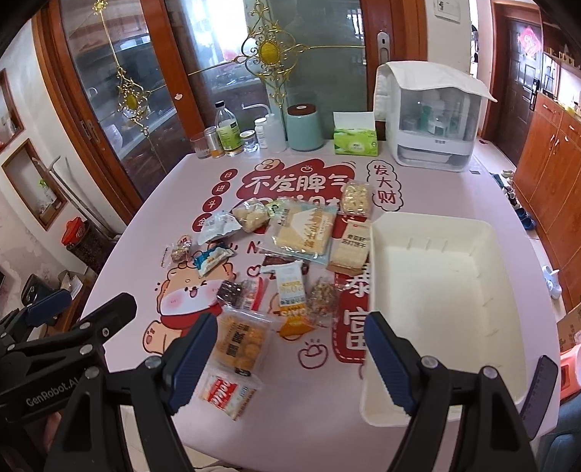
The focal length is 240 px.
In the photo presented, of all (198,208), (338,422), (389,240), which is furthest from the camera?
(198,208)

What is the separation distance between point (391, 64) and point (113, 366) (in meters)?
0.91

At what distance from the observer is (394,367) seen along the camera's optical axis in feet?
0.25

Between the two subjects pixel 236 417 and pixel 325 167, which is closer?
pixel 236 417

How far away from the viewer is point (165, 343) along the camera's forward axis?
0.35 m

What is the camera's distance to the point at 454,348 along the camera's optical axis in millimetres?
267

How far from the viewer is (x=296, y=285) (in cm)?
37.2

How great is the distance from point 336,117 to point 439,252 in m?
0.48

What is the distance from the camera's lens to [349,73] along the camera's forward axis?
1.931 ft

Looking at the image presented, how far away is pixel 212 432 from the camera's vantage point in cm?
24.2

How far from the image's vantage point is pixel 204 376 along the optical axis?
305 mm

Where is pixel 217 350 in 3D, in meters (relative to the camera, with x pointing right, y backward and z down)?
(-0.107, -0.297, 0.165)

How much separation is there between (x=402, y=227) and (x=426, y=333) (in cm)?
18.3

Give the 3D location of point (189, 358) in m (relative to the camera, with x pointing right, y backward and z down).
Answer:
(-0.041, -0.078, 0.049)

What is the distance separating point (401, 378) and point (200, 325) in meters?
0.09

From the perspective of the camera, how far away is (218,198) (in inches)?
23.98

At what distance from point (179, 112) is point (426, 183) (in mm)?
869

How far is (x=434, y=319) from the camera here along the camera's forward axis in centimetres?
30.8

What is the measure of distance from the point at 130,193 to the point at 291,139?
3.506 ft

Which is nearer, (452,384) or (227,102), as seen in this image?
(452,384)

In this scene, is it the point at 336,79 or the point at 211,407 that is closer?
the point at 211,407

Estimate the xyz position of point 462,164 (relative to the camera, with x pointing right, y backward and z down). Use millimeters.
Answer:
(504, -528, -221)

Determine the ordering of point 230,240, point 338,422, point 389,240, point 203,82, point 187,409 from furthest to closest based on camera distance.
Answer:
1. point 203,82
2. point 230,240
3. point 389,240
4. point 187,409
5. point 338,422
